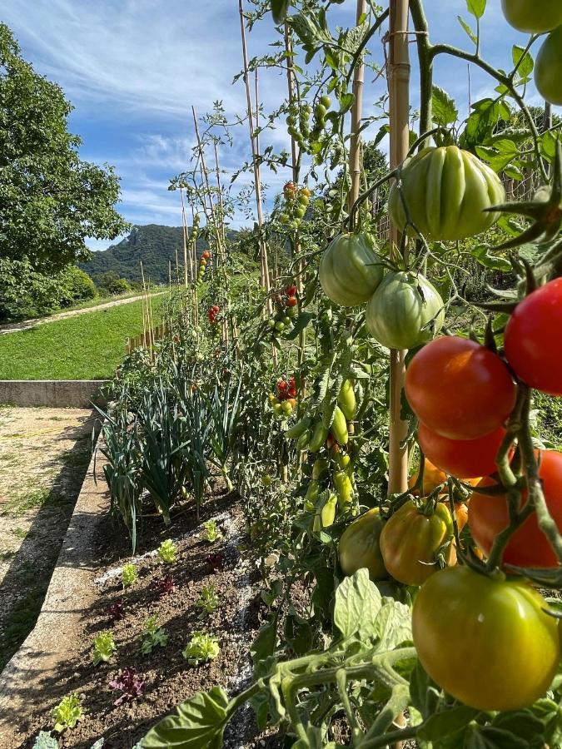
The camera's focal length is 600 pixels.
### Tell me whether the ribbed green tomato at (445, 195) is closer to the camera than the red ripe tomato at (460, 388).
No

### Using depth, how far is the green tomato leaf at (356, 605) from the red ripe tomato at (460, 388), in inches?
I get 10.8 in.

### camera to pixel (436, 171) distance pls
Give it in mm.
I'd estimate 460 mm.

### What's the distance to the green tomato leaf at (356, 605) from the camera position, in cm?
Maybe 50.8 cm.

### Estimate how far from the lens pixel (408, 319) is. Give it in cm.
Pixel (408, 319) sits about 48.5 cm away.

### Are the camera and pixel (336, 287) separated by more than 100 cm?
No

